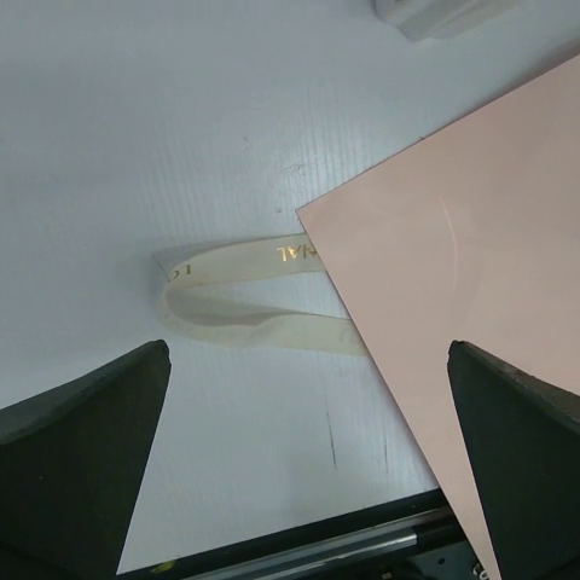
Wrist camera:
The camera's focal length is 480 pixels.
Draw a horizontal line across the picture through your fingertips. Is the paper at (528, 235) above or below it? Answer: above
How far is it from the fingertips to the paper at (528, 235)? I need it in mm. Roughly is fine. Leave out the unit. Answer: 247
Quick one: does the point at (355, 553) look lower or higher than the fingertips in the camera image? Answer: lower
